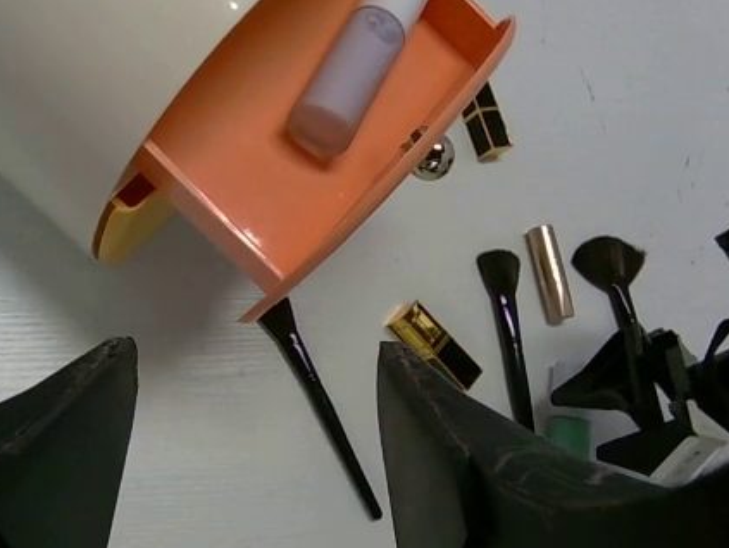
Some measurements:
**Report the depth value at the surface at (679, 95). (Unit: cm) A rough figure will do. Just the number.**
75

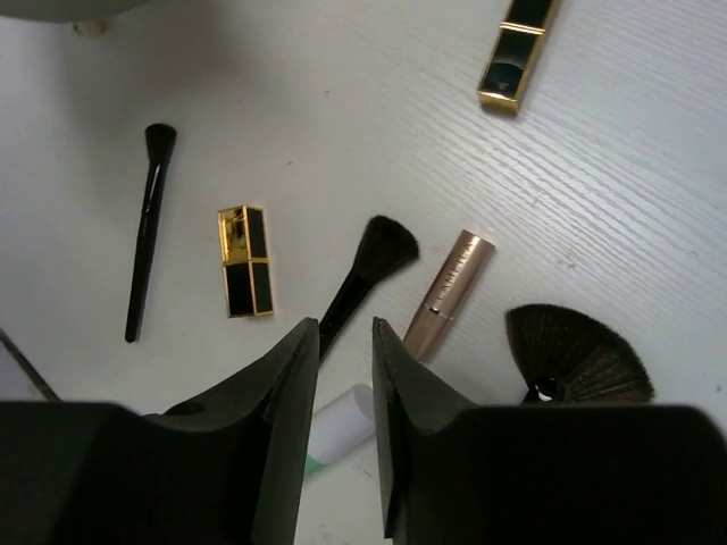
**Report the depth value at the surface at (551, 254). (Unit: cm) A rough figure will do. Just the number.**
25

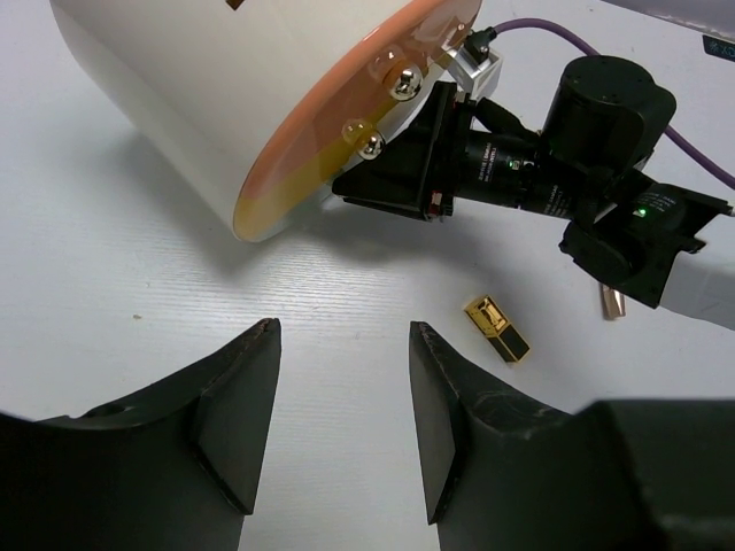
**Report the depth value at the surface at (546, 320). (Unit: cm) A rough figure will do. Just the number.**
50

